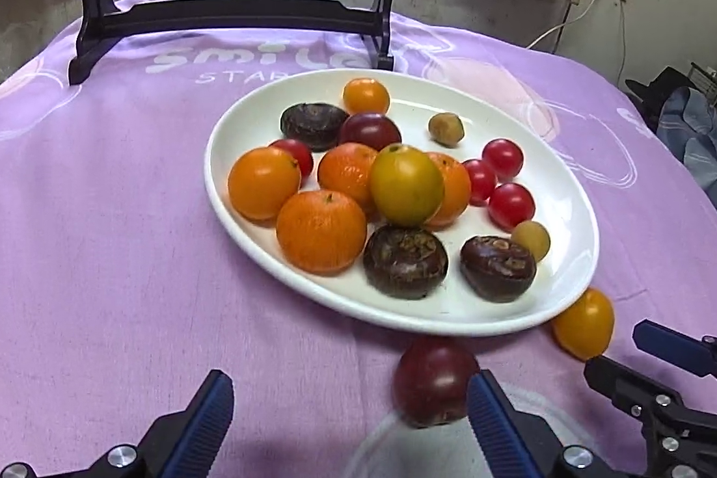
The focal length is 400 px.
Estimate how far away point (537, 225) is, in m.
0.22
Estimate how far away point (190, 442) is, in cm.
8.3
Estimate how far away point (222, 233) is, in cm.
21.8
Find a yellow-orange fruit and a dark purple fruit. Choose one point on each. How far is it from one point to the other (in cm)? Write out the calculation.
Yellow-orange fruit: pixel (585, 323), depth ≈ 18.7 cm
Dark purple fruit: pixel (434, 382), depth ≈ 15.2 cm
Gap in the image plane ≈ 9.4 cm
Depth gap = 18.7 - 15.2 = 3.5 cm
Straight-line distance = √(gap in the image plane² + depth gap²) = √(9.4² + 3.5²) = 10.0 cm
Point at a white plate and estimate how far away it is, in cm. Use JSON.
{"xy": [557, 173], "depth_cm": 27.2}
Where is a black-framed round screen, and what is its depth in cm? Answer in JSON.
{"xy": [239, 11], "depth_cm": 36.8}
